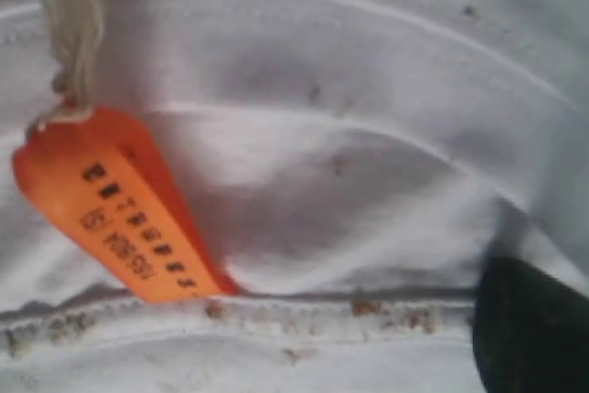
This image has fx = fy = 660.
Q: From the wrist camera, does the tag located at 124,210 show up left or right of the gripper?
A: left
